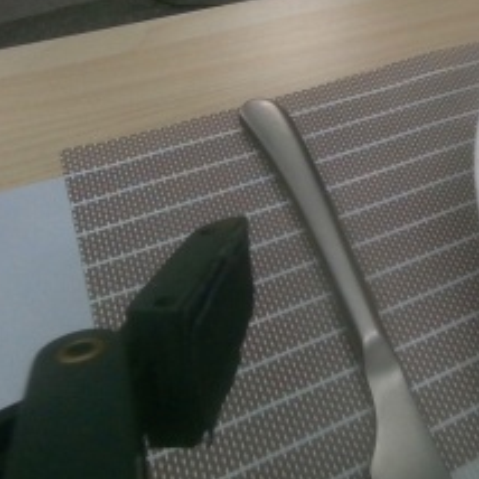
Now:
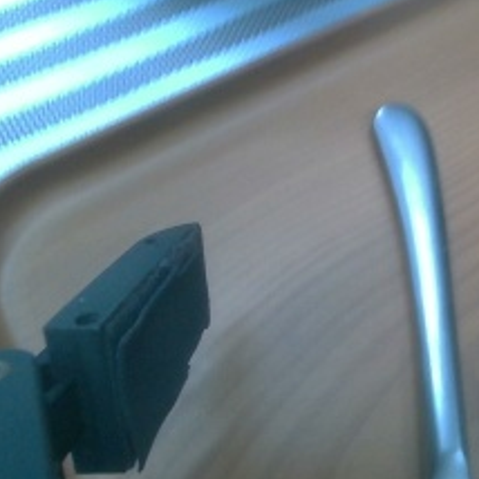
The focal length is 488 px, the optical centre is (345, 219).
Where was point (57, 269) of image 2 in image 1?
out of view
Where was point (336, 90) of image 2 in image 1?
out of view
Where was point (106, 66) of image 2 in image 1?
out of view
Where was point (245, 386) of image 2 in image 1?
out of view
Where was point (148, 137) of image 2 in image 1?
out of view
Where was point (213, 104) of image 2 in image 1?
out of view
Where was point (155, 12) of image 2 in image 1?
out of view
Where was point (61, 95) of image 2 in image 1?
out of view
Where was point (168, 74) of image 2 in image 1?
out of view
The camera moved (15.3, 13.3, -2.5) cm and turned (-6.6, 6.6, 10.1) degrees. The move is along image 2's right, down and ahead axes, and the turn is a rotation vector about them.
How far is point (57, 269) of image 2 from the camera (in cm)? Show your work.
Match in image 1: out of view, so can't triangulate
Depth by eye ≈ 13.2 cm
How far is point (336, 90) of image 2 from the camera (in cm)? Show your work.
Match in image 1: out of view, so can't triangulate
Depth by eye ≈ 16.7 cm
